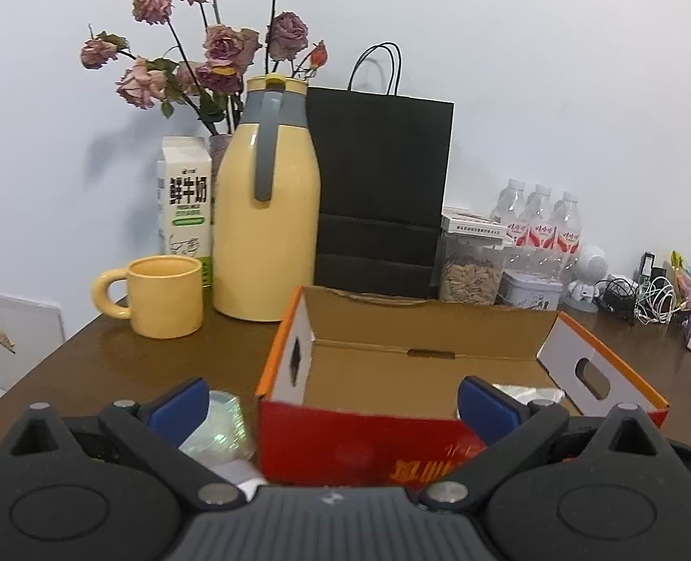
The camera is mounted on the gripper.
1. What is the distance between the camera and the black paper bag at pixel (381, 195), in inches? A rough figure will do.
24 in
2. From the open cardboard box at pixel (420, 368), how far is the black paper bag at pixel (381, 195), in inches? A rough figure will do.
11 in
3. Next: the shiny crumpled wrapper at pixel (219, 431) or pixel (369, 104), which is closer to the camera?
the shiny crumpled wrapper at pixel (219, 431)
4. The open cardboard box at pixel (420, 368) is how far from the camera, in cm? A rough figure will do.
42 cm
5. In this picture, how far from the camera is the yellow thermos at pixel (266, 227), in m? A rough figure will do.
0.46 m
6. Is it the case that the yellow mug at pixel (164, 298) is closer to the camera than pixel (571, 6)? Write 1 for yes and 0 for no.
1
